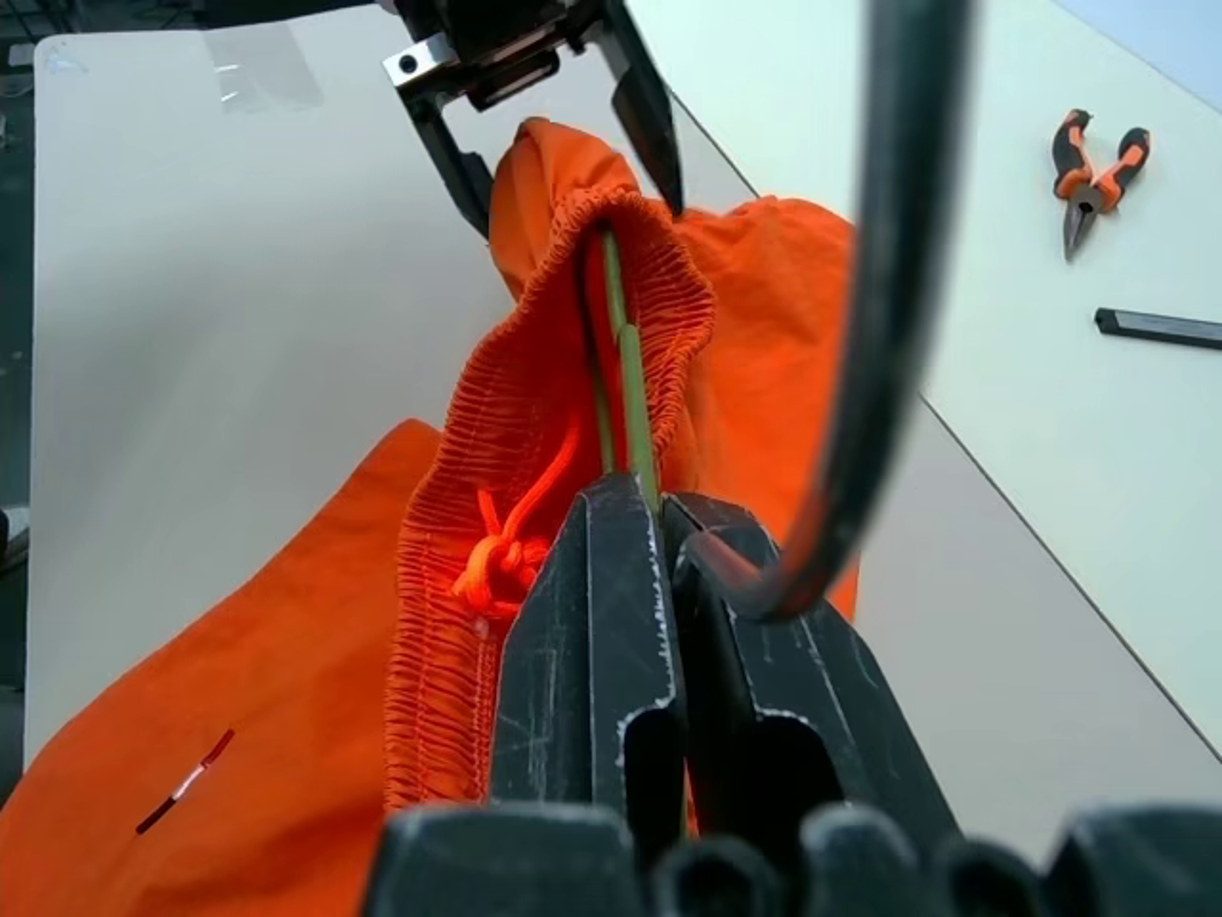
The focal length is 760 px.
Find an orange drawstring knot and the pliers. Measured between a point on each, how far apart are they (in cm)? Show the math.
Orange drawstring knot: at (503, 553), depth ≈ 14.3 cm
Pliers: at (1093, 195), depth ≈ 45.0 cm
Difference across the image ≈ 35.8 cm
Depth difference = 45.0 - 14.3 = 30.7 cm
Straight-line distance = √(difference across the image² + depth difference²) = √(35.8² + 30.7²) = 47.2 cm
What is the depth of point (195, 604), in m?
0.28
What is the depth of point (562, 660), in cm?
6.3
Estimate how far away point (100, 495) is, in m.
0.30
